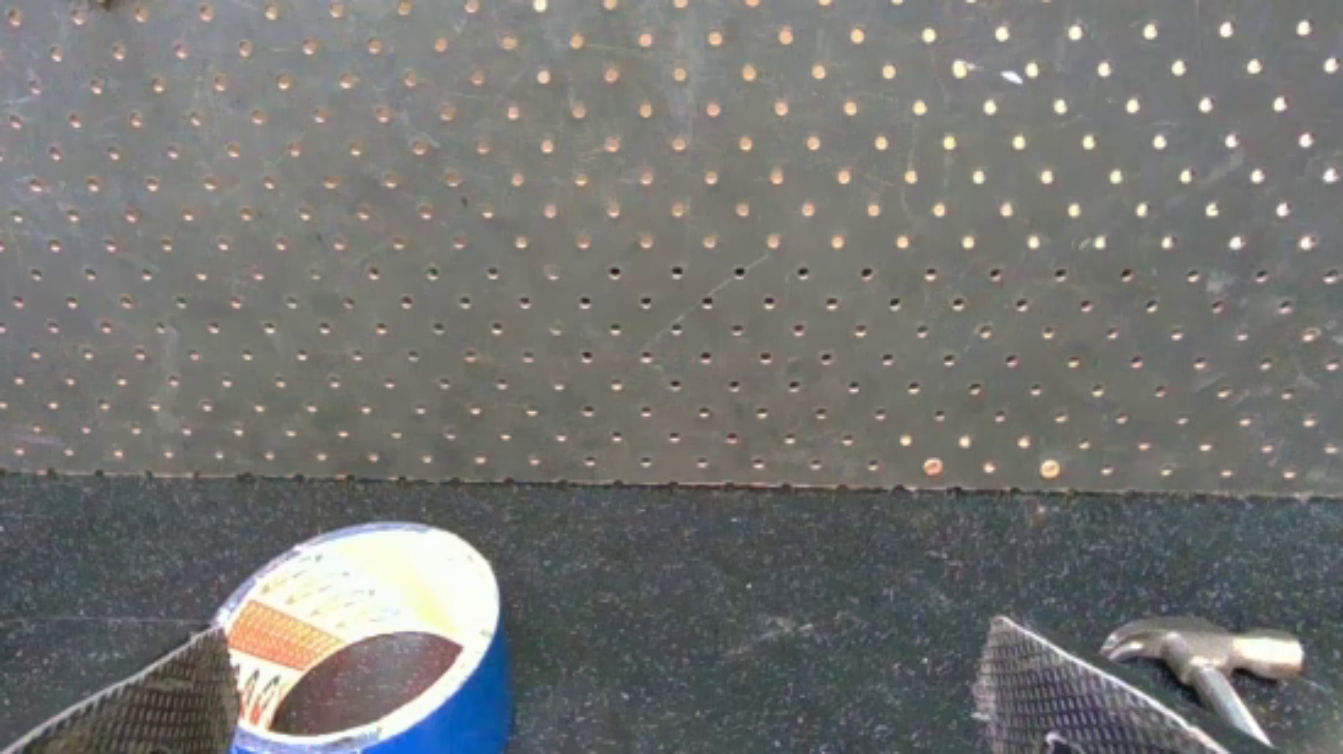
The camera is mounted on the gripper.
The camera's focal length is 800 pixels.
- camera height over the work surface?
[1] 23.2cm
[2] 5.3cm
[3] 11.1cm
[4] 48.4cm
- [1]
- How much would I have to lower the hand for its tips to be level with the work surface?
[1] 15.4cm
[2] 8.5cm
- [1]
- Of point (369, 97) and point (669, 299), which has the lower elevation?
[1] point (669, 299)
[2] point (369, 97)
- [1]
